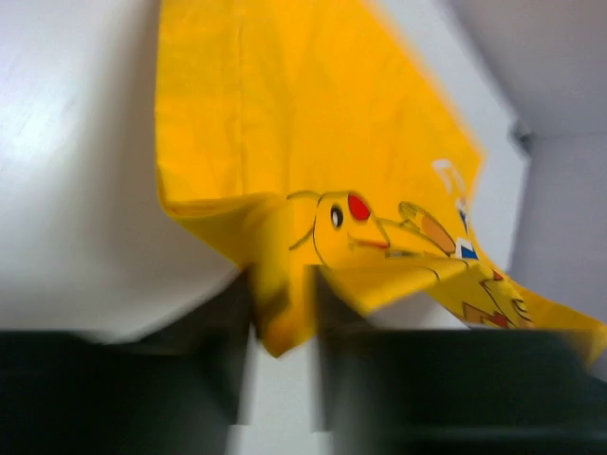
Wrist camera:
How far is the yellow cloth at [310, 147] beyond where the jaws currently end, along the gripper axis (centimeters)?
Approximately 18.0 centimeters.
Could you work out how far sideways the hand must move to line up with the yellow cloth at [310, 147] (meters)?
About 0.016 meters right.
